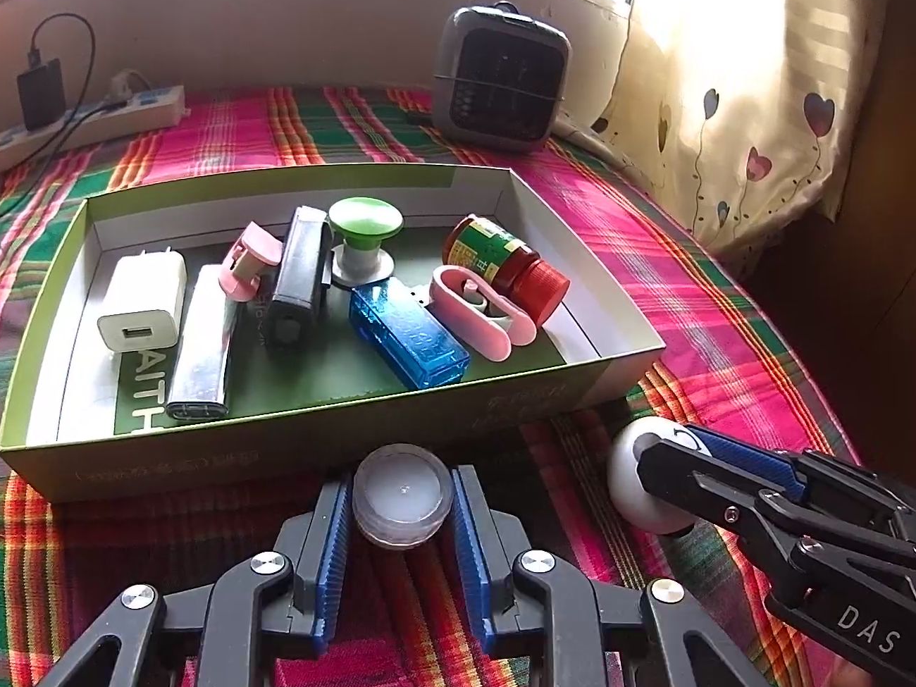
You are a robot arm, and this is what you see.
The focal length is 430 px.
- Scanning sideways across the image, starting from which edge, left or right, would the silver bar turn up sooner?
- left
- Were the red-capped jar and the green-topped knob swapped, would the camera then see the red-capped jar to the right or left of the green-topped knob?
- left
- If a tool must reach the silver bar from the side not facing the green-topped knob, is that right or left, from the camera's view?
- left
